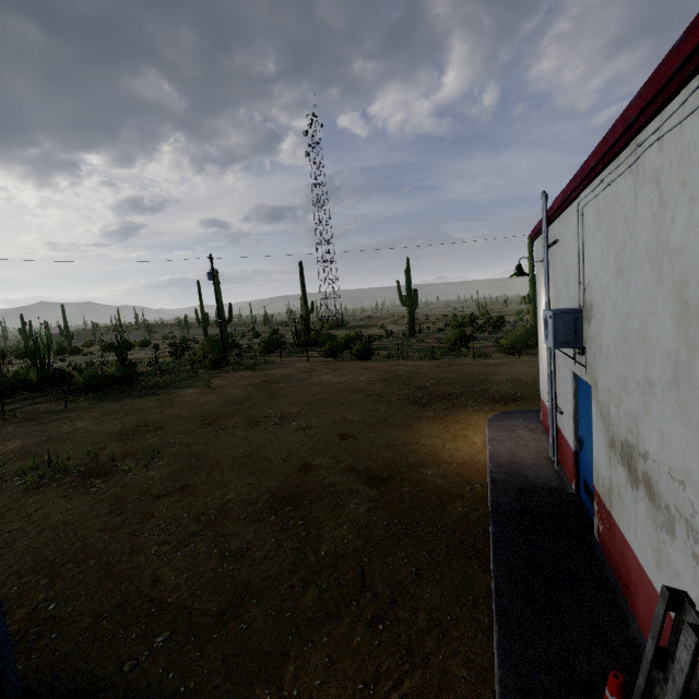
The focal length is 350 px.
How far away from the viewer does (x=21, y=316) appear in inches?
2354

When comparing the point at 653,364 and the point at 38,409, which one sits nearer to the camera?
the point at 653,364

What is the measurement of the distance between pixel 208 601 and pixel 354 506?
268 cm

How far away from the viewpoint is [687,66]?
7.26 ft

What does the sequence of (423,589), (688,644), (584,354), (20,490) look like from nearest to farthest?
(688,644), (423,589), (584,354), (20,490)

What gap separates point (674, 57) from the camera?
2.29 metres

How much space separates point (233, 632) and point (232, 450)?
5968mm

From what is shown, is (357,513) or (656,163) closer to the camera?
(656,163)

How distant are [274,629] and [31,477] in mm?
8801

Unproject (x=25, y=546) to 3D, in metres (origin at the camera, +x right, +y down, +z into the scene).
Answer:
(-5.57, 3.39, 6.01)

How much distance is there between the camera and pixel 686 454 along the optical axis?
2559 mm

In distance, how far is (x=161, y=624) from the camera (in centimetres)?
420

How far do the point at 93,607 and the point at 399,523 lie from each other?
435cm

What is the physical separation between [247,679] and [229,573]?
1.57 m

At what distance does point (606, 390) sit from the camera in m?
4.18

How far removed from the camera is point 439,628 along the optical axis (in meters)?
3.84

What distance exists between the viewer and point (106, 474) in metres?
8.78

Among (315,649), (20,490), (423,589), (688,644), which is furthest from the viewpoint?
(20,490)

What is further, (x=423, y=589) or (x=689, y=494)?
(x=423, y=589)

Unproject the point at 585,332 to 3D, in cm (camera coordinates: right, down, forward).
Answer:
(331, -24, 490)

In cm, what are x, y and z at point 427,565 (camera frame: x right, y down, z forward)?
(106, 293, 475)

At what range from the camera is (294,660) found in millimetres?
3639

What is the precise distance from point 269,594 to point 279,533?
1256 millimetres
